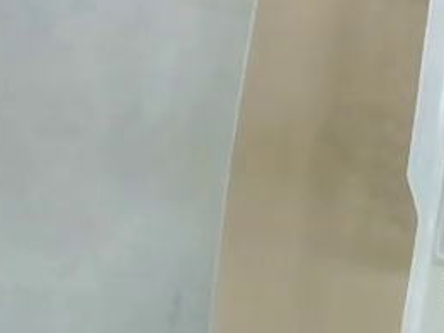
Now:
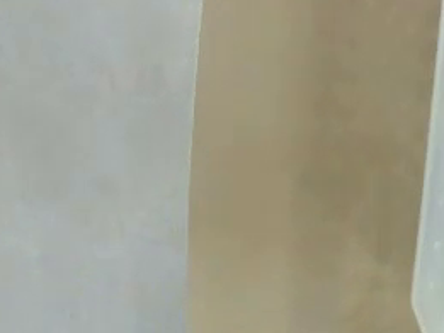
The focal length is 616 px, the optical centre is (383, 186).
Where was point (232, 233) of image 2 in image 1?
[264, 174]
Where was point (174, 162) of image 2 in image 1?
[150, 195]
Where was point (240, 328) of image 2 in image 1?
[264, 251]
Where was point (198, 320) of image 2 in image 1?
[231, 245]
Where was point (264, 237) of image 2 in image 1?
[288, 176]
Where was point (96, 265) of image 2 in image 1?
[70, 293]
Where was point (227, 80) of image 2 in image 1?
[269, 60]
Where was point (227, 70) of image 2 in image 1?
[270, 53]
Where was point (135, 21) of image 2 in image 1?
[120, 61]
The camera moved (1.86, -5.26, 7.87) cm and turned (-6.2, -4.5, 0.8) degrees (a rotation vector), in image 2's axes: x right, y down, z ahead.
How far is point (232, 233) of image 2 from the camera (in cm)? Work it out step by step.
Match in image 1: (264, 174)
Lens distortion: small
With the camera's turn undone = (264, 174) rotated by (6.2, 4.5, -0.8) degrees = (312, 109)
Parallax in y = 109 - 233 = -124 px
Pixels from centre = 109 - 186 = -77 px
Depth = (focal length * move down - pixels from centre * move ahead) / parallax = (616 * (-5.26) - (-77) * 7.87) / (-124) = (-3240.16 - (-605.99)) / (-124) = -2634.17 / (-124) = 21.2 cm
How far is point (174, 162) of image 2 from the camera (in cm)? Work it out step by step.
Match in image 1: (150, 195)
Lens distortion: too large to triangulate
Depth by eye: about 100.9 cm
